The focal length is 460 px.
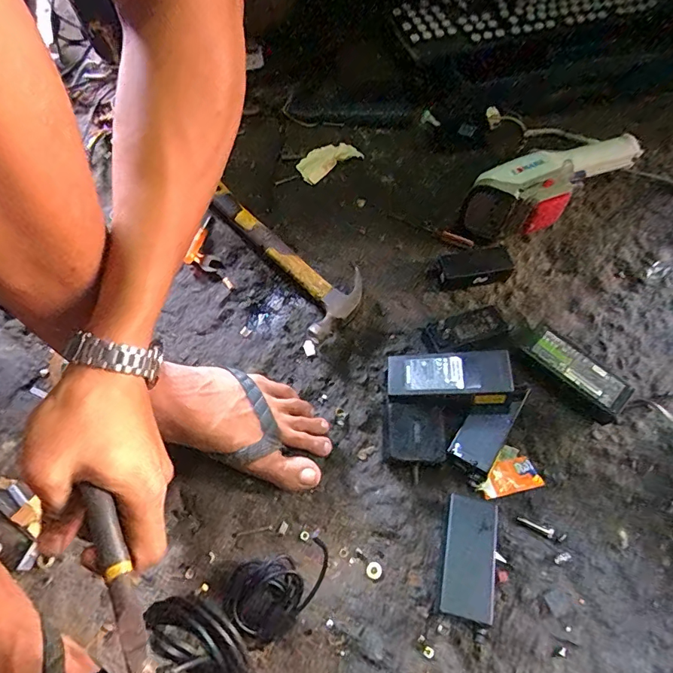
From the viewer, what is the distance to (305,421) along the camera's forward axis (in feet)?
1.525

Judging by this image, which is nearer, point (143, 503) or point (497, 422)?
point (143, 503)

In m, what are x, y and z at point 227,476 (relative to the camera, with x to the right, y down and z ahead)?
(-0.110, 0.142, 0.462)

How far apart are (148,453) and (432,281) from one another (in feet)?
1.290

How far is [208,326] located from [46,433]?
0.981 feet

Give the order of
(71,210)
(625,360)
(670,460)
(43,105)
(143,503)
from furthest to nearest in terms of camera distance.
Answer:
(625,360) > (670,460) > (143,503) > (71,210) > (43,105)

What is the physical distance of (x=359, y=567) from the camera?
17.15 inches

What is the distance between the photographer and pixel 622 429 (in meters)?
0.490

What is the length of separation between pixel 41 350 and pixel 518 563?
1.831 feet

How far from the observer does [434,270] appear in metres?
0.569

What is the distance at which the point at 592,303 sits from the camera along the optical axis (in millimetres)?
571

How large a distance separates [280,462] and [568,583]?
0.958 feet

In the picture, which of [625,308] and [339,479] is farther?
[625,308]

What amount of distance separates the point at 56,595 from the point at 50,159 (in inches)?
15.41

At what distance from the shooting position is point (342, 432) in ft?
1.610

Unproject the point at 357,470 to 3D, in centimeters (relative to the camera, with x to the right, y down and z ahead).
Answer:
(2.1, 13.9, 47.3)

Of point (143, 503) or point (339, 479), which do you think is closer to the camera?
point (143, 503)

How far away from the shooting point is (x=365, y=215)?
620 millimetres

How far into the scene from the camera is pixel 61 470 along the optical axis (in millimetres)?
251

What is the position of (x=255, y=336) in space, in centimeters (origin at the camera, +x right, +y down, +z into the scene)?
(-9.7, 0.0, 54.7)

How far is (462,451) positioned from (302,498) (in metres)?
0.168

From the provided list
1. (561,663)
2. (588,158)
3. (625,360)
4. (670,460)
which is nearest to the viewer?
(561,663)

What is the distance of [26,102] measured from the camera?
19.6 centimetres
